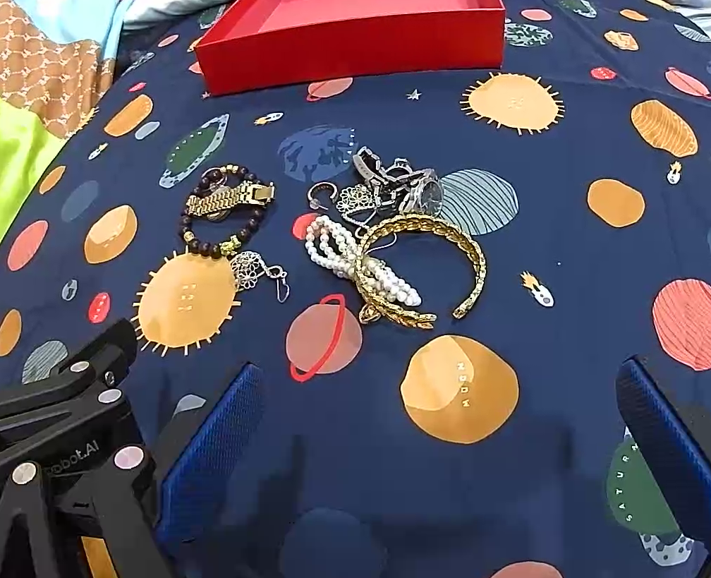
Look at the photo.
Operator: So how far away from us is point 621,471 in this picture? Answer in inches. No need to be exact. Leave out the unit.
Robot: 5
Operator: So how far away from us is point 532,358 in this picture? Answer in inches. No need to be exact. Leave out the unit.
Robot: 7
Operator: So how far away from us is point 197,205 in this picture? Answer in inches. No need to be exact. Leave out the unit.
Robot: 10
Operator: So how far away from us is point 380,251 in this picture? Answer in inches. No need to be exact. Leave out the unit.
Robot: 8
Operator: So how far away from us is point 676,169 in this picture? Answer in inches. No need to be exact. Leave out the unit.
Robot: 8
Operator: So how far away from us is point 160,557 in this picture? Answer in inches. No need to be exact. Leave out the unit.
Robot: 2
